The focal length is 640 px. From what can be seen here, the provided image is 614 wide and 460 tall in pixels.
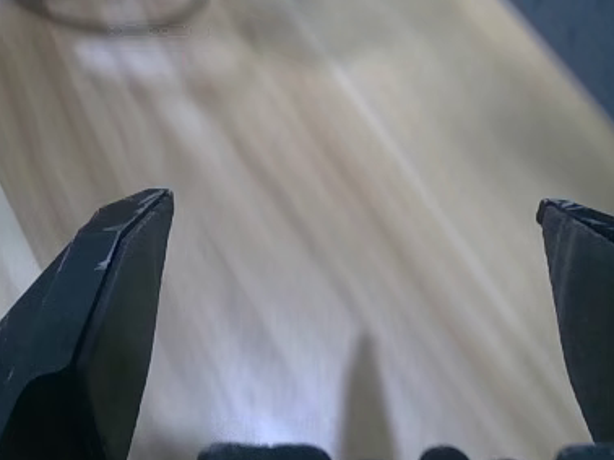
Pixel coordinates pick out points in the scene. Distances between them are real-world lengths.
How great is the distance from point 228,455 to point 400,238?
0.18 meters

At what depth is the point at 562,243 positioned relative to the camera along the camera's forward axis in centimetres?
11.8

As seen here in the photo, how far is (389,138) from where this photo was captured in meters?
0.26

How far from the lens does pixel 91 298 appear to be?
9.0 centimetres

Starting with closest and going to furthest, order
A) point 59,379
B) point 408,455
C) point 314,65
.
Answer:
point 59,379 < point 408,455 < point 314,65

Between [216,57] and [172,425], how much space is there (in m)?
0.14

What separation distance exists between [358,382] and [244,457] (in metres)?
0.16

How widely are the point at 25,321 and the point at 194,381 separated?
131 millimetres

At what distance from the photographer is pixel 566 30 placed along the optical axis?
0.28 metres

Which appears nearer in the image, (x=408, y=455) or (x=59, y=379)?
(x=59, y=379)

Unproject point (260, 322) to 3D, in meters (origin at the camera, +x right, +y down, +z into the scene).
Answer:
(-0.016, 0.031, 0.223)

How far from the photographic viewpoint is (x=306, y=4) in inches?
10.94

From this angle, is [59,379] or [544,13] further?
[544,13]

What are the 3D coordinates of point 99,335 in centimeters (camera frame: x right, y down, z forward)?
(-2.8, 1.4, 8.7)

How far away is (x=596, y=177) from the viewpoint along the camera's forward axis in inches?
10.44

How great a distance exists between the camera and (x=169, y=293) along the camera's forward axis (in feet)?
0.73

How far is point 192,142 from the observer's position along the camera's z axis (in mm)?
245

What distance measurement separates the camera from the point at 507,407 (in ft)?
0.73

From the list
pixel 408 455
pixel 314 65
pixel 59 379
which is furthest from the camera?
pixel 314 65

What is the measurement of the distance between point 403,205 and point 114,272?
0.17 meters

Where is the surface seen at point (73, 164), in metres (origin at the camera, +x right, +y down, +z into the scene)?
(-0.086, -0.024, 0.235)

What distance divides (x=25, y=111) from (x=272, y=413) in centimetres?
14.4

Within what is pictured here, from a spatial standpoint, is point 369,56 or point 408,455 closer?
point 408,455
